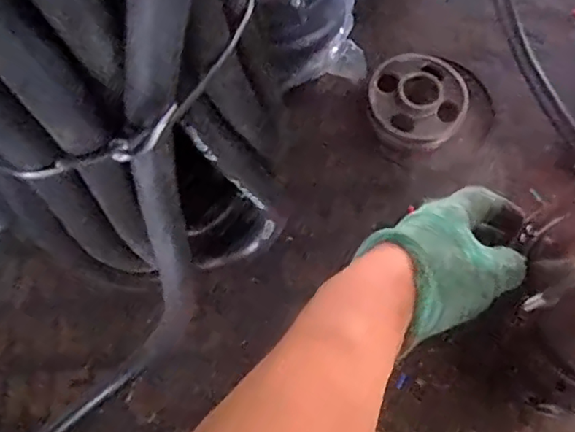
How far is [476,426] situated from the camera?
447mm

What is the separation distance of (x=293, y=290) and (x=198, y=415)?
12.3cm

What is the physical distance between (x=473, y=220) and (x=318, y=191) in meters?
0.180

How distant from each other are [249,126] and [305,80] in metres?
0.071

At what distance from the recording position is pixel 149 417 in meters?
0.436

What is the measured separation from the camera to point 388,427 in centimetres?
44.2

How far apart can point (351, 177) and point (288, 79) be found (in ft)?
0.348

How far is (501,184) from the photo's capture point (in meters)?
0.515

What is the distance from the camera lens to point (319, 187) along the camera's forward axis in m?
0.520

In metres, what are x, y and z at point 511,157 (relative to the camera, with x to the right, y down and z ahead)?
(0.198, -0.052, 0.516)

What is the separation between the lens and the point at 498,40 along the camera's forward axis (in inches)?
22.39

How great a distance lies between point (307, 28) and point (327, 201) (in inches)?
6.16

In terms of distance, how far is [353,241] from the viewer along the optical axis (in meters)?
0.504

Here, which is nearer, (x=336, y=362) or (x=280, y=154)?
(x=336, y=362)

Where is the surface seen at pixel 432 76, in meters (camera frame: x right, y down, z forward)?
(0.130, -0.125, 0.524)

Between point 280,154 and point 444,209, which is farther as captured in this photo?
point 280,154

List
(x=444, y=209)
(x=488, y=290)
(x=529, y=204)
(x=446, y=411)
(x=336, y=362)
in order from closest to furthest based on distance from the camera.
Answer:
(x=336, y=362) < (x=488, y=290) < (x=444, y=209) < (x=446, y=411) < (x=529, y=204)

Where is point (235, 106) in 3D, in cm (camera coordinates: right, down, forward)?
(-4.6, -9.7, 51.7)

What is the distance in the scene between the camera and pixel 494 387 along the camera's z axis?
1.495 ft

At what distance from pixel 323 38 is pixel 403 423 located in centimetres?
33.6

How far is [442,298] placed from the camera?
304 millimetres

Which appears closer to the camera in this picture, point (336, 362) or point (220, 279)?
point (336, 362)

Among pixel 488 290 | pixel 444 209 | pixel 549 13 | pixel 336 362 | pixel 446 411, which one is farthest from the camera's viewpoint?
pixel 549 13
